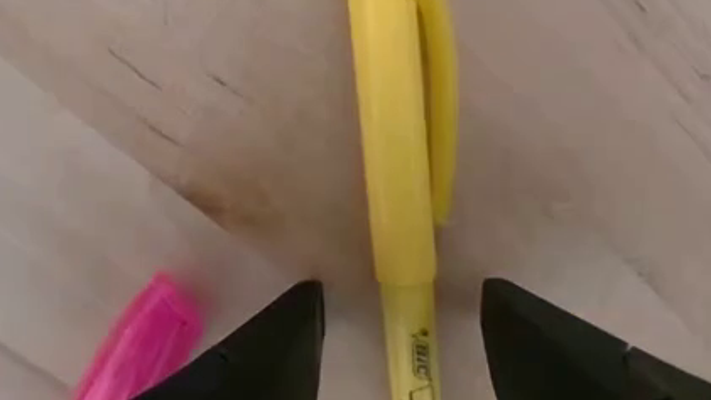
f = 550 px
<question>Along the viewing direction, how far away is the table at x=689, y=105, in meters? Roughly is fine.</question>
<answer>0.10 m.</answer>
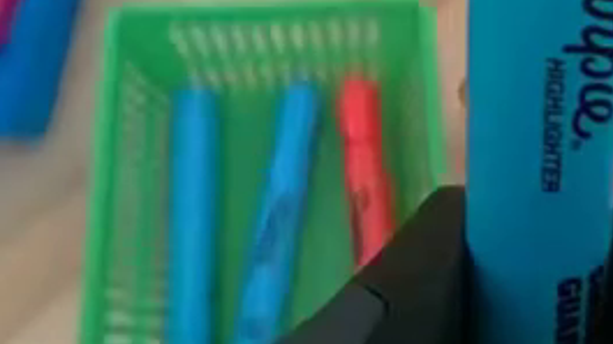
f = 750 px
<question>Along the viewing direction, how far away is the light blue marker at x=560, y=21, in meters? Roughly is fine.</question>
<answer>0.07 m.</answer>
